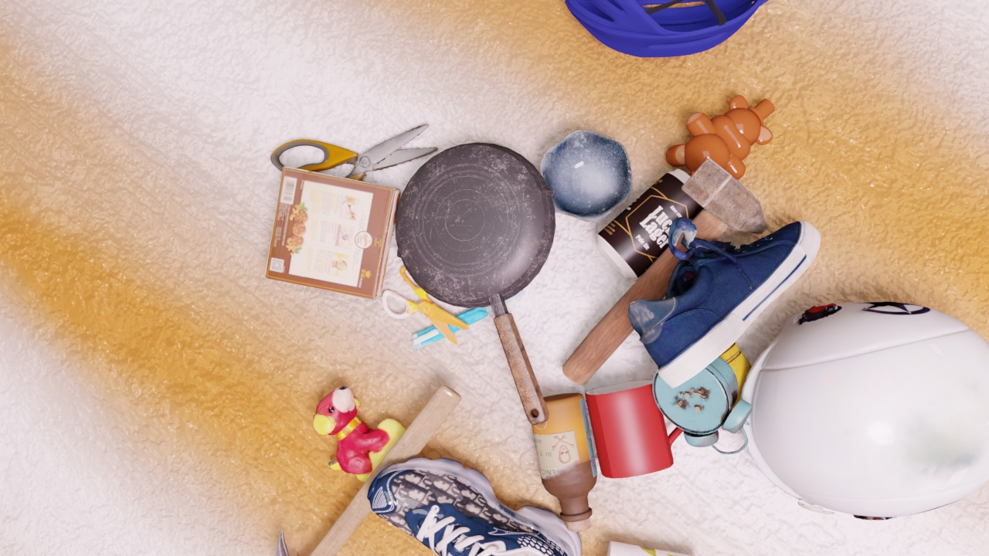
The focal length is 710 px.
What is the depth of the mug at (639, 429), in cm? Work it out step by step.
Edge pixels: (627, 383), (646, 474)
Real size ≈ 10.9 cm
Size in the image = √((646 − 627)² + (474 − 383)²) = 93 px
Depth = focal length × real size / size in the image = 710 × 10.9 / 93 = 83.2 cm
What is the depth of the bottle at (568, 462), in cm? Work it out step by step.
Edge pixels: (556, 394), (578, 531)
Real size ≈ 16.5 cm
Size in the image = √((578 − 556)² + (531 − 394)²) = 139 px
Depth = focal length × real size / size in the image = 710 × 16.5 / 139 = 84.3 cm
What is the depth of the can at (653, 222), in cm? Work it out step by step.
Edge pixels: (603, 251), (690, 176)
Real size ≈ 13.5 cm
Size in the image = √((690 − 603)² + (251 − 176)²) = 115 px
Depth = focal length × real size / size in the image = 710 × 13.5 / 115 = 83.3 cm
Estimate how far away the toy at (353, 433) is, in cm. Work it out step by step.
Edge pixels: (316, 407), (386, 455)
Real size ≈ 10.6 cm
Size in the image = √((386 − 316)² + (455 − 407)²) = 85 px
Depth = focal length × real size / size in the image = 710 × 10.6 / 85 = 88.5 cm
